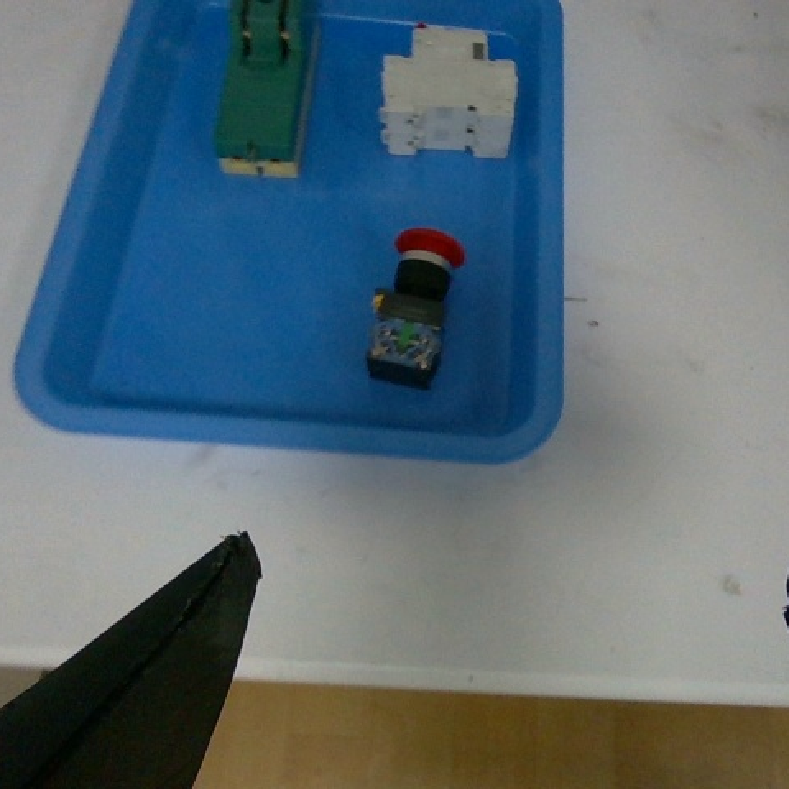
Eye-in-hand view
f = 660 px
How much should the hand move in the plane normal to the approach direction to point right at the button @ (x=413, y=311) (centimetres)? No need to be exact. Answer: left: 3, down: 5
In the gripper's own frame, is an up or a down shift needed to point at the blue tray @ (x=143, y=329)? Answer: down
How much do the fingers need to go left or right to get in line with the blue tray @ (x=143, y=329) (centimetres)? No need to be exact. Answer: left: 18
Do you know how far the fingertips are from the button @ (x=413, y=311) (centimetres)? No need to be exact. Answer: 24
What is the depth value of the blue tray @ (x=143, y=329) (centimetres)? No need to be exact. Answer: 35
